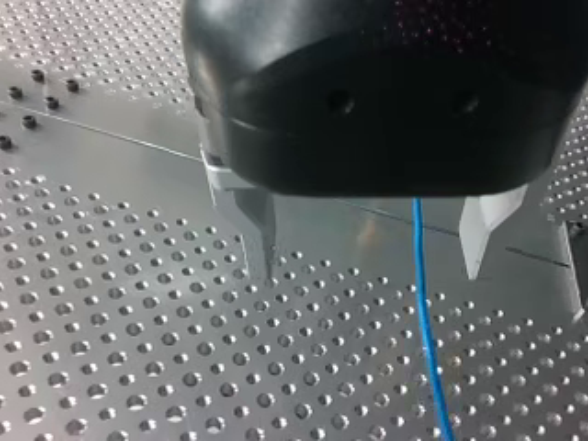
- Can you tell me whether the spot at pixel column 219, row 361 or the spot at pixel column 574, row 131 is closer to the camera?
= spot at pixel column 219, row 361
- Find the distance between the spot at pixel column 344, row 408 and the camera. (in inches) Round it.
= 11
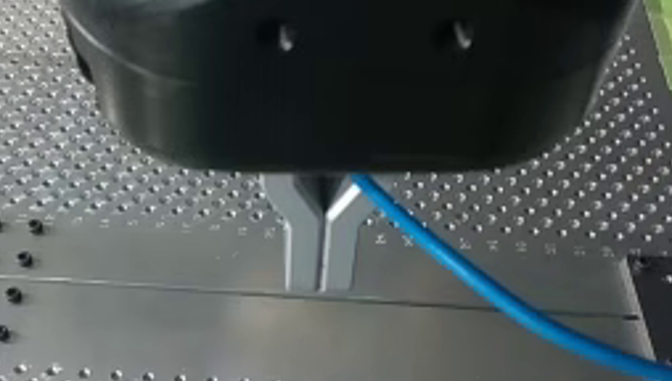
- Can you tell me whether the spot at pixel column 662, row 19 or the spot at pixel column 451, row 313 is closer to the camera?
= spot at pixel column 451, row 313
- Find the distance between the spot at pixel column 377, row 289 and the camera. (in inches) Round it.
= 22
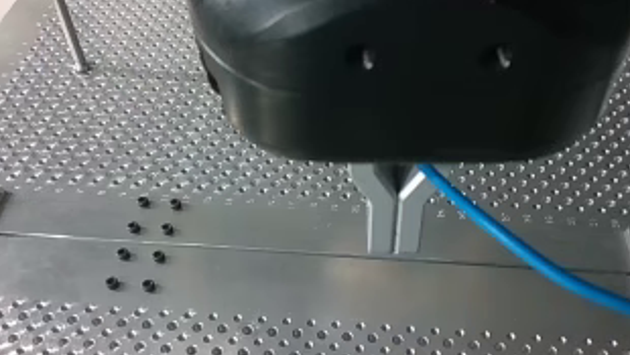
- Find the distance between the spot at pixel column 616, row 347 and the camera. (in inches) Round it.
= 19
